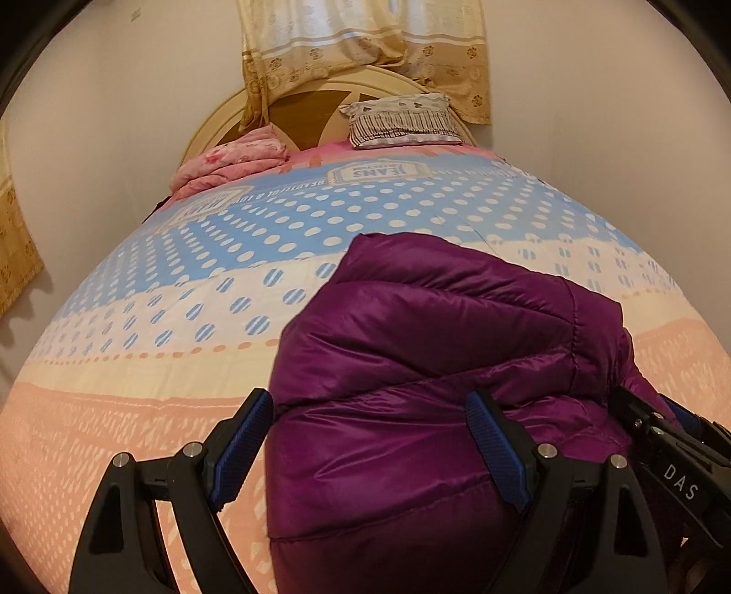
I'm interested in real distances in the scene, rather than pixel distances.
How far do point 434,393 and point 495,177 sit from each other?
75.3cm

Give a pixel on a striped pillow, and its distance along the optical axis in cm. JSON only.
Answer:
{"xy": [402, 121], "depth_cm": 110.3}

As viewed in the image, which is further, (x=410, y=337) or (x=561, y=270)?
(x=561, y=270)

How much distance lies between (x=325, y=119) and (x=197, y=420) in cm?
153.2

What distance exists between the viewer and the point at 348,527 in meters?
0.078

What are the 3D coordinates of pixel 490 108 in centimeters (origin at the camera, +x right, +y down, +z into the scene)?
(70.9, -118.9, 120.4)

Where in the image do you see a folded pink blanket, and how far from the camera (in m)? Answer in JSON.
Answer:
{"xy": [228, 162], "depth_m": 0.975}

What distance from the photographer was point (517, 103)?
115.5 cm

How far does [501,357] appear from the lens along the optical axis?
114 millimetres

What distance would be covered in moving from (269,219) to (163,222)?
560 mm

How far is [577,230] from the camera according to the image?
1.327ft

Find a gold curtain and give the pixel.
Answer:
[365, 46]

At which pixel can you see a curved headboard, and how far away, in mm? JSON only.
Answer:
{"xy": [320, 105], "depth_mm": 1181}

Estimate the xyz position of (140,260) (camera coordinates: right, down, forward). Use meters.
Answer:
(-0.564, -0.132, 0.524)

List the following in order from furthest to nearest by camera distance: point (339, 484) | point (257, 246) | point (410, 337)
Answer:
point (257, 246)
point (410, 337)
point (339, 484)

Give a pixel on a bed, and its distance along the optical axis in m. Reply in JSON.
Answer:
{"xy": [137, 320], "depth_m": 0.329}

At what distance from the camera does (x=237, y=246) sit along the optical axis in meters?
0.453

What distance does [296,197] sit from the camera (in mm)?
625

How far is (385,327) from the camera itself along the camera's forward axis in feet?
0.369

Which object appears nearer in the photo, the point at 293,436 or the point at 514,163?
the point at 293,436

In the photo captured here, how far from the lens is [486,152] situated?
0.988m

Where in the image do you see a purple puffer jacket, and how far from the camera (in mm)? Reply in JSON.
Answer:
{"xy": [434, 343], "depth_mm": 113}

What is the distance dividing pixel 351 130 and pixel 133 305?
3.991 ft
